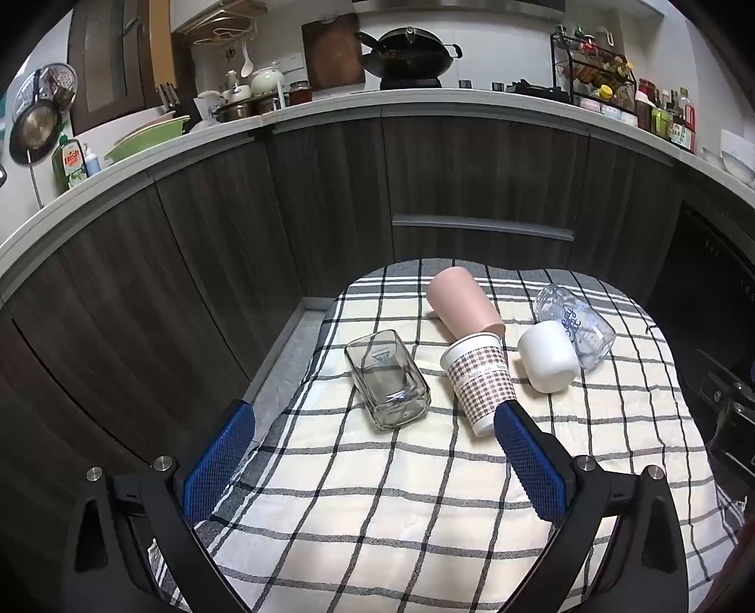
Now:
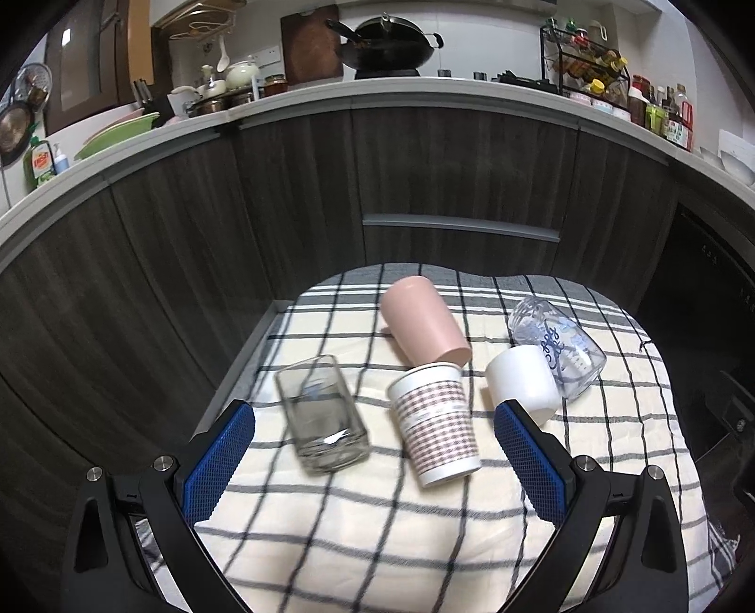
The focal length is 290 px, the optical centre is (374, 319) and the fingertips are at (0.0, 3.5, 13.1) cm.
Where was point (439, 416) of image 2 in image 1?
[487, 373]
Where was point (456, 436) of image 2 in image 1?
[502, 389]
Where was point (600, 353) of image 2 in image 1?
[611, 332]
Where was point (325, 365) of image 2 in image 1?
[381, 342]
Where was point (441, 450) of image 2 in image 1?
[491, 400]
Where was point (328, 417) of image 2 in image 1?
[389, 384]
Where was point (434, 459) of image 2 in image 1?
[485, 408]
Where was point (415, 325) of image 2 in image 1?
[459, 306]
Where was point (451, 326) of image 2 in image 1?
[488, 307]
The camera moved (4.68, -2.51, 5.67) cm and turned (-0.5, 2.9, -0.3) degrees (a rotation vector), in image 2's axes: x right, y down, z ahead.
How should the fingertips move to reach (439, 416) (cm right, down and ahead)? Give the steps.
Same point in image 1: (487, 373)
Lens distortion: small
Corrected for the turn = (487, 373) rotated by (0.5, -2.9, 0.3) degrees = (470, 370)
Disparity in y = 370 − 416 = -46 px
Pixels from centre = 370 − 319 = 51 px
Depth = (focal length × move down − pixels from centre × move ahead) / disparity = (290 × (-2.51) − 51 × 5.67) / (-46) = (-727.9 − 289.17) / (-46) = -1017.07 / (-46) = 22.1 cm
Right of the camera ≈ 5.2 cm
Down from the camera ≈ 7.9 cm
From the fingertips = (right, down, depth) − fingertips = (5.2, 7.9, 22.1) − (0.0, 3.5, 13.1) = (5.2, 4.4, 9.0) cm
Between the fingers? no
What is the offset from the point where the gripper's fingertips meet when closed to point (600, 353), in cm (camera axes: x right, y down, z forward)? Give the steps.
Same point in image 1: (611, 332)
Lens distortion: too large to triangulate
Estimated depth ≈ 23.9 cm
Right of the camera ≈ 24.2 cm
Down from the camera ≈ 3.7 cm
From the fingertips = (right, down, depth) − fingertips = (24.2, 3.7, 23.9) − (0.0, 3.5, 13.1) = (24.2, 0.2, 10.8) cm
Between the fingers? no
